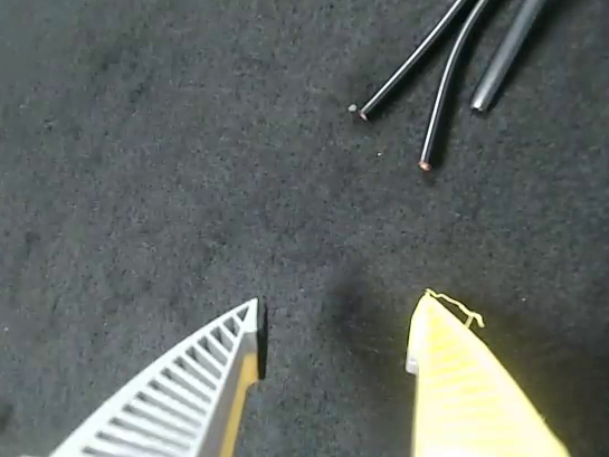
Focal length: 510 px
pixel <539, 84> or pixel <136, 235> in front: pixel <539, 84>
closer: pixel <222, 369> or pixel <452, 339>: pixel <222, 369>
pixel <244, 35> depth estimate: 6.0 inches
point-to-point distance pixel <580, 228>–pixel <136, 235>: 4.8 inches
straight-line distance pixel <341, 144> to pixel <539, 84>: 2.0 inches
